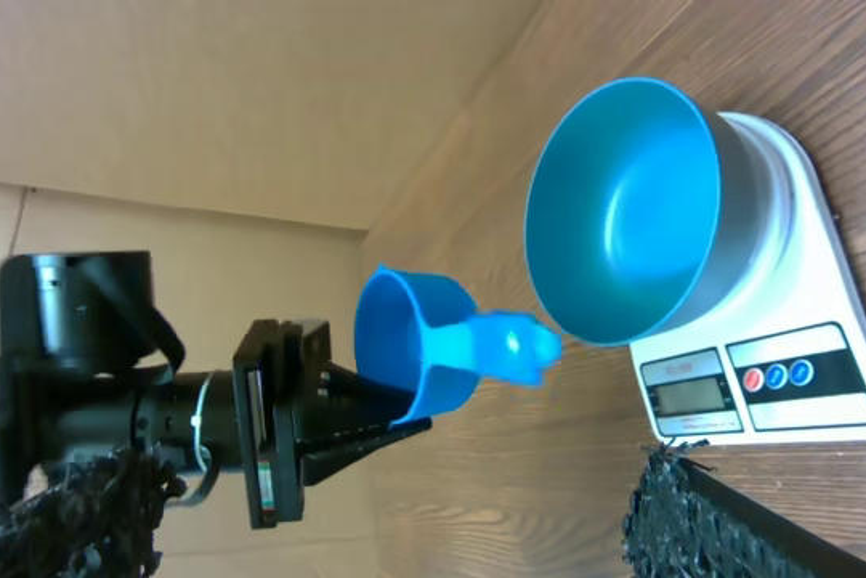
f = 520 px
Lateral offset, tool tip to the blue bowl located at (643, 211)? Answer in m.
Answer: Right: 0.175 metres.
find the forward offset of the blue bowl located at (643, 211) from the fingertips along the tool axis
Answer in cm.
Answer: 29.8 centimetres.
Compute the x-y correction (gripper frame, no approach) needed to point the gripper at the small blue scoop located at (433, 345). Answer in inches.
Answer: Right: 0.5 inches, down: 2.1 inches.
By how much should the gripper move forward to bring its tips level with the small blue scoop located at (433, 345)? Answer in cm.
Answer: 13.6 centimetres.
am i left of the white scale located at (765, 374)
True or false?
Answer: True.
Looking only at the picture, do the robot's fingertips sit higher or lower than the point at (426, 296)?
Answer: Lower.
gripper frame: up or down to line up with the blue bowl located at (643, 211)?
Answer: Down.
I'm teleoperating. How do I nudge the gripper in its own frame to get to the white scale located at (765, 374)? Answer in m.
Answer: Right: 0.218 metres, down: 0.107 metres, forward: 0.192 metres.
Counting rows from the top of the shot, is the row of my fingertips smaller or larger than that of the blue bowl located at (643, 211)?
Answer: Larger.
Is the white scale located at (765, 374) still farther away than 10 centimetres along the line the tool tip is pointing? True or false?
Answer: True.
